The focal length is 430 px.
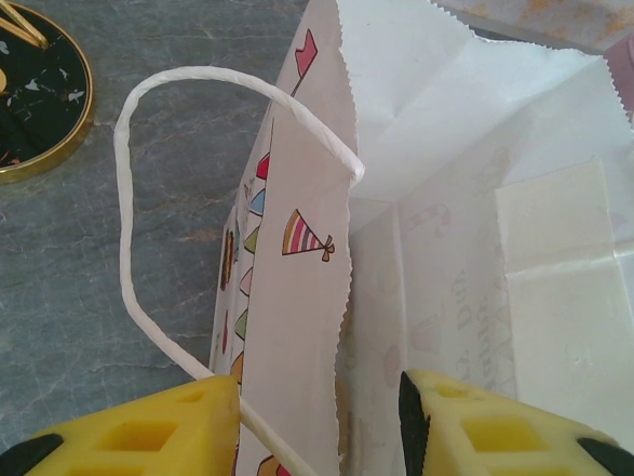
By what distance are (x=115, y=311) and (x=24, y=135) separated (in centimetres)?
15.0

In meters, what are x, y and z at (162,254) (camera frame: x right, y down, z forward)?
(-0.127, 0.014, 0.347)

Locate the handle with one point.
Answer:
(129, 192)

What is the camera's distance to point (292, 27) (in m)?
0.454

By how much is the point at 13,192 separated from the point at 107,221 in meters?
0.071

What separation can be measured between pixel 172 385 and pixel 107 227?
135mm

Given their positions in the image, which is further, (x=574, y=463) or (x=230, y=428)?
(x=230, y=428)

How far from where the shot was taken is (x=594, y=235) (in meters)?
0.150

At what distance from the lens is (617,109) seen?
0.504ft

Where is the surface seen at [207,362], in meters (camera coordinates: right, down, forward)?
(-0.087, 0.099, 0.337)

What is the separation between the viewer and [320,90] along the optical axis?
0.417 feet

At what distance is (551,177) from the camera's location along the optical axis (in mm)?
166

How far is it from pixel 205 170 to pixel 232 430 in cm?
31.6

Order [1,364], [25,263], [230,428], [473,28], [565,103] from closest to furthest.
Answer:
[230,428], [565,103], [1,364], [25,263], [473,28]

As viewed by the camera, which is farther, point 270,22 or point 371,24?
point 270,22

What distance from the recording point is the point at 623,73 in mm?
414

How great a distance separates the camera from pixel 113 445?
0.069 m

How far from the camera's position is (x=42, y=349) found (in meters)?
0.301
